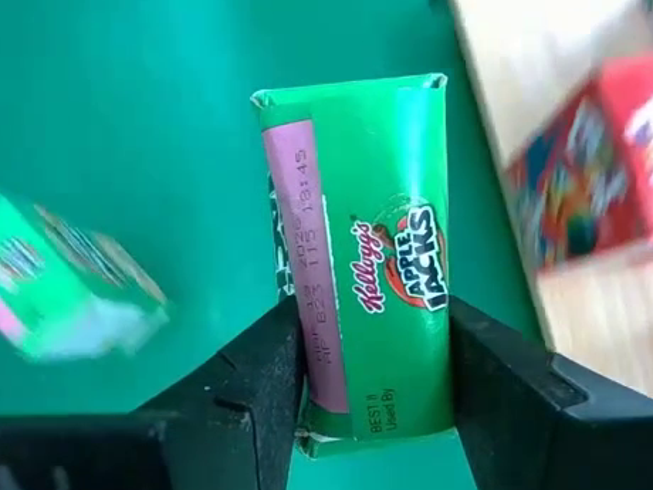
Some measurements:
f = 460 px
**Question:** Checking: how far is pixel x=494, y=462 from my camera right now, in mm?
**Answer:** 76 mm.

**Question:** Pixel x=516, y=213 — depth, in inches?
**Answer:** 11.5 in.

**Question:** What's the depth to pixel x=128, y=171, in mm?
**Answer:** Roughly 352 mm from the viewpoint.

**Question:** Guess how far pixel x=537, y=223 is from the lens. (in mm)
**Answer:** 263 mm.

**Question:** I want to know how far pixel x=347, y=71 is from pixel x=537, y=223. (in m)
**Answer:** Roughly 0.190 m in a straight line.

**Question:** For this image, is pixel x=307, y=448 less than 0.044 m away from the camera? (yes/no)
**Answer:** no

